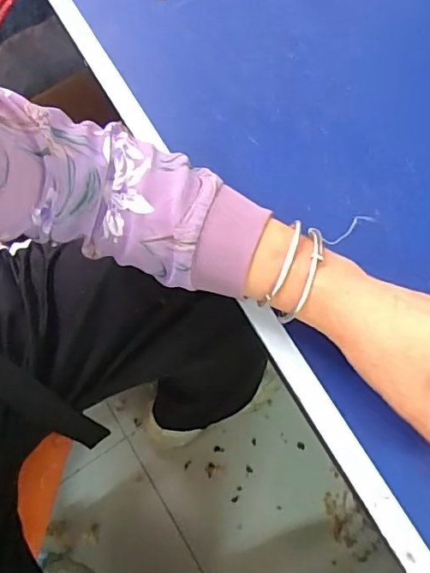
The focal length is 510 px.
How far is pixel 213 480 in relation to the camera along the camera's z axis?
865 millimetres

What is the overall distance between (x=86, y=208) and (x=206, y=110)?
0.512 feet

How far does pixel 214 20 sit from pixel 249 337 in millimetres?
319

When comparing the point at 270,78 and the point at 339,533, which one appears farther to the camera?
the point at 339,533

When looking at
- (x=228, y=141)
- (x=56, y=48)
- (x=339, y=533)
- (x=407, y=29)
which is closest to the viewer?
(x=228, y=141)

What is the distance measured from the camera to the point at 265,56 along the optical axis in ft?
1.510

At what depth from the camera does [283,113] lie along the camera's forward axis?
1.464 ft

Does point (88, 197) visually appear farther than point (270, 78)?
No

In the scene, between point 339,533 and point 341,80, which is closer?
point 341,80

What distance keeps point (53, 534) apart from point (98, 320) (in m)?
0.503

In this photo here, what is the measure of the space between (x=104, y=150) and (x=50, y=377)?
0.780 ft

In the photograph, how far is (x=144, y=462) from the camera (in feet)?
2.872

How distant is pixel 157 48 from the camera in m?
0.464

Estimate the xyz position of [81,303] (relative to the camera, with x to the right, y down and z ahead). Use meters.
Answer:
(-0.128, 0.015, 0.494)

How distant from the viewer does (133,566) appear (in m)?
0.826

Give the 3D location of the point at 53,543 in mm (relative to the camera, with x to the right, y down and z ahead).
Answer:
(-248, 388, 827)

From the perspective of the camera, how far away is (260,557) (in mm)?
835

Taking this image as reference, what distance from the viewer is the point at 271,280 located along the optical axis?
1.117 ft

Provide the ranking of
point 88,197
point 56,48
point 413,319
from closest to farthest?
1. point 413,319
2. point 88,197
3. point 56,48

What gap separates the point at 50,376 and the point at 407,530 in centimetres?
32.3

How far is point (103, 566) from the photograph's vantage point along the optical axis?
824 millimetres

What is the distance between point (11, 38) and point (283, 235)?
1.808ft

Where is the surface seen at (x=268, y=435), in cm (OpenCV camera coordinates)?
(8.9, 24.4, 88.2)
